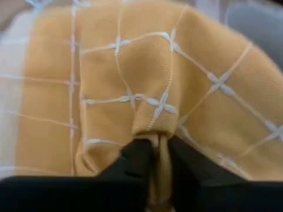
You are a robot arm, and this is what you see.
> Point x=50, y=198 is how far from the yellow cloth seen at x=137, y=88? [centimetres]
8.1 centimetres
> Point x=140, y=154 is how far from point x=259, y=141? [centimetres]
7.5 centimetres
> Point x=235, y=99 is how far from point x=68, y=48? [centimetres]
11.9 centimetres
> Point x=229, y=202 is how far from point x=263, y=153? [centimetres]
8.6 centimetres
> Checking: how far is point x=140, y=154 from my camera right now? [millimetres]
75 millimetres
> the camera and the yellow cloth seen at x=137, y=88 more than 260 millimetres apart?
no
